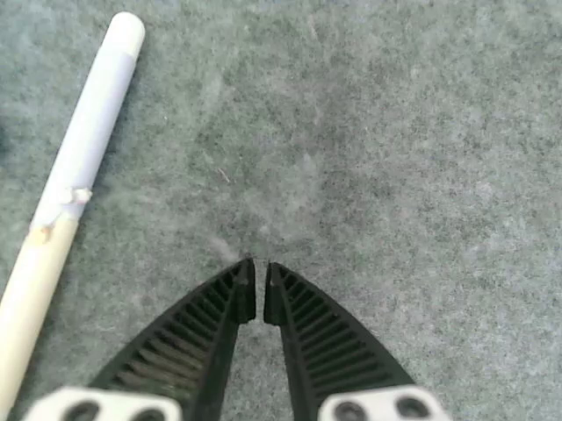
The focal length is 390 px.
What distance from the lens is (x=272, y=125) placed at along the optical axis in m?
0.153

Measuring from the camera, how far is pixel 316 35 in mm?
163

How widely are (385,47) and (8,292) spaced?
0.543 ft

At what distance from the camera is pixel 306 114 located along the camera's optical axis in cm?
15.8

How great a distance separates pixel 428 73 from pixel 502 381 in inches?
5.43

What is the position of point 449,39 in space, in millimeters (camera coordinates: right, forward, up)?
(73, 183, 79)

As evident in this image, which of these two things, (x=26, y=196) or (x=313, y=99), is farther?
(x=313, y=99)

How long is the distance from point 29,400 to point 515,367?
0.186 m

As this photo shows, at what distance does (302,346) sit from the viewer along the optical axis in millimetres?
93

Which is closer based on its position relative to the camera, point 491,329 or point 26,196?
point 26,196

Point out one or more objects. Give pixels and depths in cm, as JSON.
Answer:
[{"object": "white pen", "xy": [75, 184], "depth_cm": 12.2}]

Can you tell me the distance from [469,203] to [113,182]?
0.476 feet

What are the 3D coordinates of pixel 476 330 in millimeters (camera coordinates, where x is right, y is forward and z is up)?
(79, 169, -51)

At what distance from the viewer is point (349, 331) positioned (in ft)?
0.320

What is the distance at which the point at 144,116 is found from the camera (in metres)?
0.140

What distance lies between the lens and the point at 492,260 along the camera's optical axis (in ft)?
0.577

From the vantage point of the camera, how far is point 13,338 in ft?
0.367

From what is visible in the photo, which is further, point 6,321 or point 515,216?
point 515,216
